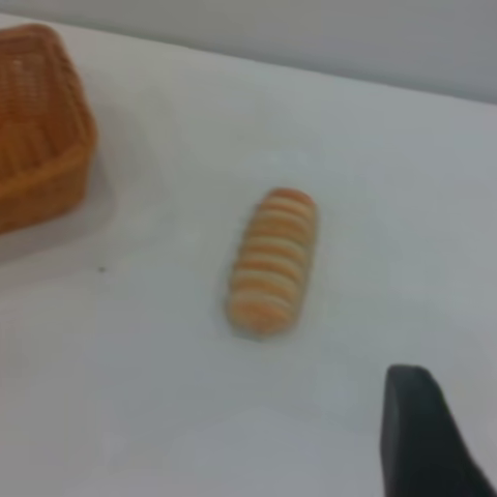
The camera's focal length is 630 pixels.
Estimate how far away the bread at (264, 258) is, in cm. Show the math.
True size ≈ 6.0 cm
Opposite edges: (239, 252), (308, 271)
Size in the image = √((308 − 239)² + (271 − 252)²) = 72 px
Depth = focal length × true size / size in the image = 630 × 6.0 / 72 = 52.5 cm
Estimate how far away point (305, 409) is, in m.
0.49
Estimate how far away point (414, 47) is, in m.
0.70
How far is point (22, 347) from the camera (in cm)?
50.8
